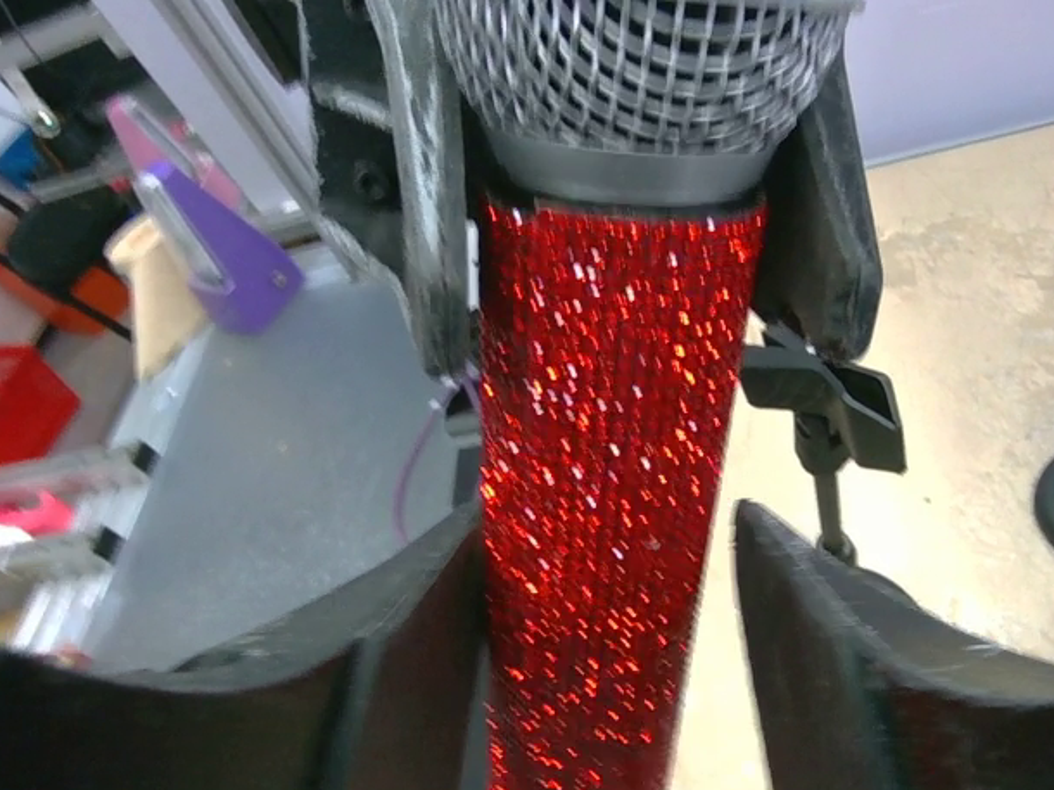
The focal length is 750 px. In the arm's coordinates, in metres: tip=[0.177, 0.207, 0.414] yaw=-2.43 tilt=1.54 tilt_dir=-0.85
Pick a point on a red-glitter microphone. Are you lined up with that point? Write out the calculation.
Red-glitter microphone: at (641, 95)
Where the gripper would land if lowered vertically: (607, 557)
Gap right in the picture ≈ 0.029 m
Gap up in the picture ≈ 0.004 m
Picture right, in the arm's axes = (cos(yaw), sin(yaw)) = (cos(-2.43), sin(-2.43)) = (-0.757, -0.653)
Picture up, in the arm's axes = (-sin(yaw), cos(yaw)) = (0.653, -0.757)
Move = gap right × picture right + gap up × picture up = 0.029 × (-0.757, -0.653) + 0.004 × (0.653, -0.757) = (-0.019, -0.022) m
New position = tip + move = (0.177, 0.207) + (-0.019, -0.022) = (0.158, 0.185) m
Length of the move = √((-0.019)² + (-0.022)²) = 0.029 m
Lined up (within 0.02 m)? 0.029 ≥ 0.02, so no
